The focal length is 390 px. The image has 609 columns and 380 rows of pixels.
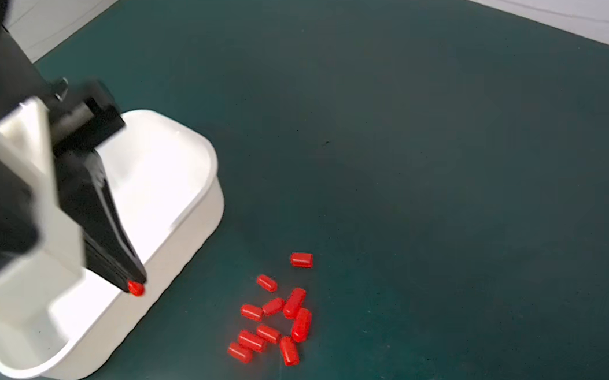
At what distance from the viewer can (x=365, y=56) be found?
20.20 inches

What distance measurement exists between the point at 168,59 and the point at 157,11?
0.150m

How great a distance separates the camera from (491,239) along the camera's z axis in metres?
0.356

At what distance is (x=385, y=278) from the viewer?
34.2cm

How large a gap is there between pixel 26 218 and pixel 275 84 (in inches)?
16.86

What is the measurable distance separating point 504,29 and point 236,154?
1.048 ft

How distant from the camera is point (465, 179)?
394 millimetres

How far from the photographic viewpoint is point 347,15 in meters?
0.570

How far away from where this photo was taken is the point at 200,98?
0.511 metres

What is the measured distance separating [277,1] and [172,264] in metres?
0.438

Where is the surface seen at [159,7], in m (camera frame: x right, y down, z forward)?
(-0.255, -0.298, 0.674)

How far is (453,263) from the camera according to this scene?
34.6 cm

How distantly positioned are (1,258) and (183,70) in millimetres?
499

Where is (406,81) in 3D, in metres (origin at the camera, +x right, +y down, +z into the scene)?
(0.104, -0.108, 0.478)

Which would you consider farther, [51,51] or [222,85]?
[51,51]

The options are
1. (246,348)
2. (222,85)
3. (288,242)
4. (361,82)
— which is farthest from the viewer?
(222,85)

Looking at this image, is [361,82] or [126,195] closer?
[126,195]

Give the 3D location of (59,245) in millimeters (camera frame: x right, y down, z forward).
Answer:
(-78, 16, 110)

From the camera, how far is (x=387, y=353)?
306 millimetres

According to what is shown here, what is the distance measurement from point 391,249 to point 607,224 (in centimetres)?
15.3

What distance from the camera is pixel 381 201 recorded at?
38.8 centimetres

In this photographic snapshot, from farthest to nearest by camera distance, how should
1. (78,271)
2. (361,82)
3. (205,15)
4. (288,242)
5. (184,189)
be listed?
(205,15), (361,82), (184,189), (288,242), (78,271)
